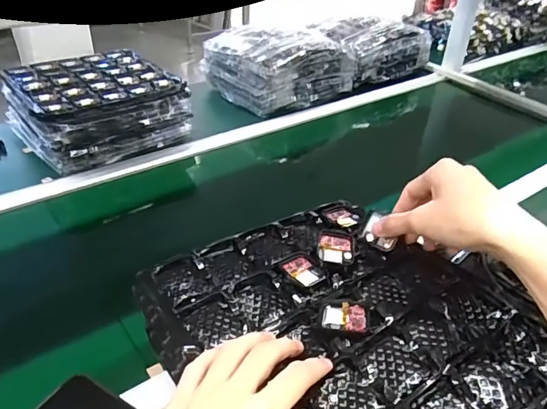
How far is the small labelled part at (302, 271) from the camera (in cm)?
45.6
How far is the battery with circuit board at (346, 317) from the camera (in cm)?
40.7
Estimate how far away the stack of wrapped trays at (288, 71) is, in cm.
117.1
